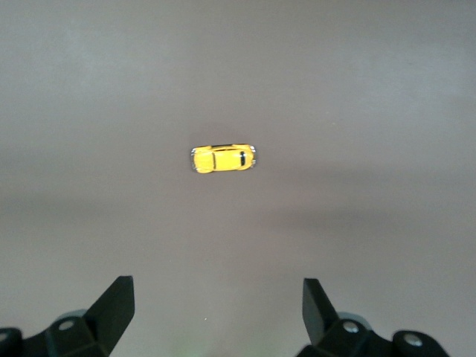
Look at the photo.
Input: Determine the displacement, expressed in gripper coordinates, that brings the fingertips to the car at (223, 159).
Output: left by 1.4 centimetres; up by 5.5 centimetres; forward by 34.2 centimetres
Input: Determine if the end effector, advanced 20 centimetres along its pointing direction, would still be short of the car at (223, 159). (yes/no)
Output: yes
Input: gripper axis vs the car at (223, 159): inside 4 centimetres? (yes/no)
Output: no
